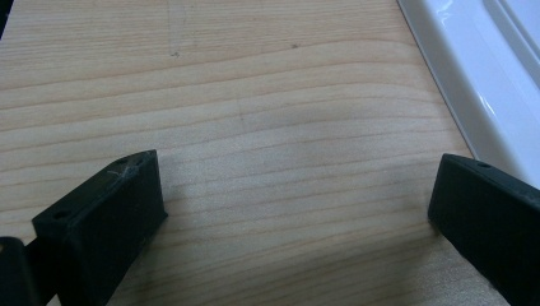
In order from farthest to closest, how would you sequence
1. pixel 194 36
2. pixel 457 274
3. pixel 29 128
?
pixel 194 36 → pixel 29 128 → pixel 457 274

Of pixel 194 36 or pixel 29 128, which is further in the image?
pixel 194 36

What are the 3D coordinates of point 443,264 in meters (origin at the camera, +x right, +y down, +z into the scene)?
(0.057, 0.036, 0.089)

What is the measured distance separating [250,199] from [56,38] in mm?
121

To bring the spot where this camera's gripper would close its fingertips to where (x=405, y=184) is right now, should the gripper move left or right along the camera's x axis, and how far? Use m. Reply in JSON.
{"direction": "right", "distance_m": 0.040}

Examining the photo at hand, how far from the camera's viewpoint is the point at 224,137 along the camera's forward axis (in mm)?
109

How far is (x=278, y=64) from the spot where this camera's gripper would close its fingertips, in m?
0.05

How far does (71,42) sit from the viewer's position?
128 millimetres

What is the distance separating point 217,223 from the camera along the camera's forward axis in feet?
0.31

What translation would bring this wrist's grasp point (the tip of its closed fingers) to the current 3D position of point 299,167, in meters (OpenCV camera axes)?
(0.002, -0.002, -0.010)

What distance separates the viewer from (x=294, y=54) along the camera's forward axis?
12.7cm

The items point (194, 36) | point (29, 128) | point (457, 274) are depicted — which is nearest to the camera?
point (457, 274)

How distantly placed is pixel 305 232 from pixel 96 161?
82mm

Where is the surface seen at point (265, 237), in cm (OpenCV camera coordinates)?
(-0.2, 2.8, 9.3)

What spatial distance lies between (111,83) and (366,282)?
0.13 m

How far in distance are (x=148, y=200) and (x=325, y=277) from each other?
5.9 cm

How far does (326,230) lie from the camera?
94 mm

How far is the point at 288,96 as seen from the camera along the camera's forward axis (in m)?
0.12

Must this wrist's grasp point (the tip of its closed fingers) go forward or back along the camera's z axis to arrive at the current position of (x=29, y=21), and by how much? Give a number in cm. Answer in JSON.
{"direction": "forward", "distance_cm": 2.0}

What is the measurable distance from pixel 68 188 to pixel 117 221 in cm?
5.0

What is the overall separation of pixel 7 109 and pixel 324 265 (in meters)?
0.14

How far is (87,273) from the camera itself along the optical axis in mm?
57

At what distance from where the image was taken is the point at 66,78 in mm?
120

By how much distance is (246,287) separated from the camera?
8.7cm

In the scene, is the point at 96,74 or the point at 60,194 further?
the point at 96,74

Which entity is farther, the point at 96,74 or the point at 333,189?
the point at 96,74

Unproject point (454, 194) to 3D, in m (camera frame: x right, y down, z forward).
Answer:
(0.051, 0.011, 0.076)
